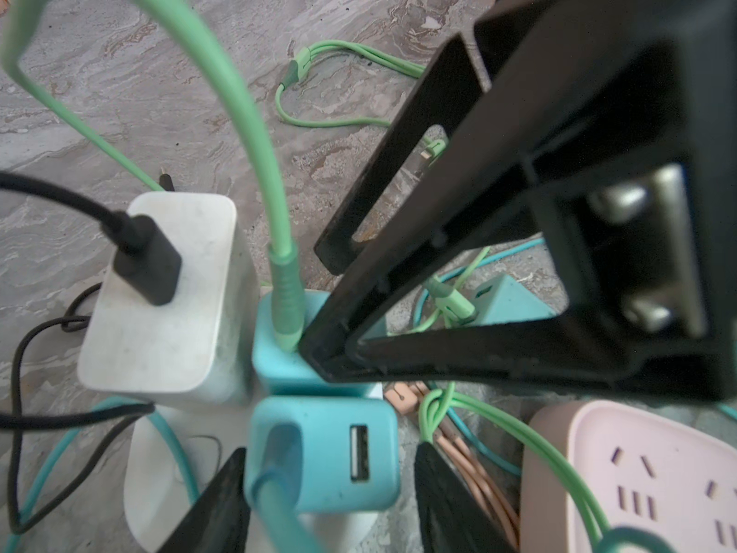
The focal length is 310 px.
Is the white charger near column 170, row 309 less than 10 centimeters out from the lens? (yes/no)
yes
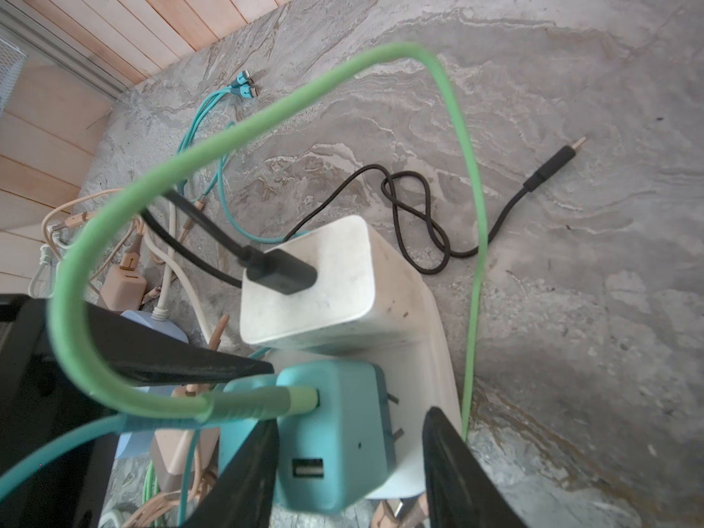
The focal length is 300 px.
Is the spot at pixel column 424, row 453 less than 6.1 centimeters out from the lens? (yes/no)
no
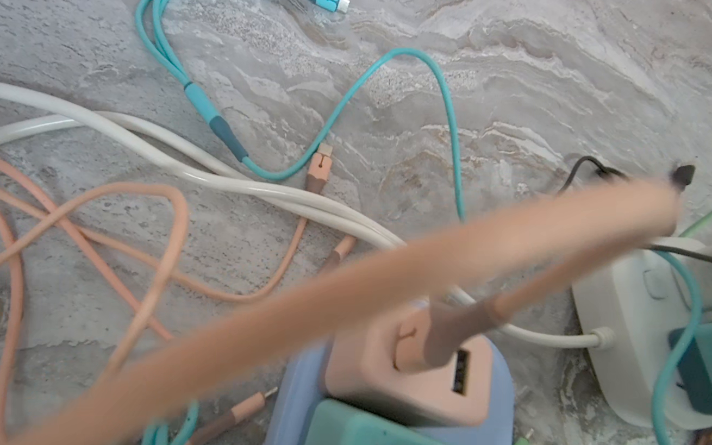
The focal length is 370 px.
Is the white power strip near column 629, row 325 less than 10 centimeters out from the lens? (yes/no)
no
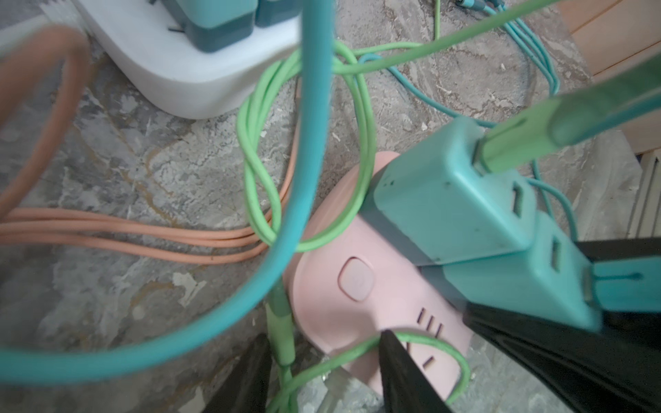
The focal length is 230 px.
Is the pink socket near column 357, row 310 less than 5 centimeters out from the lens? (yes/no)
no
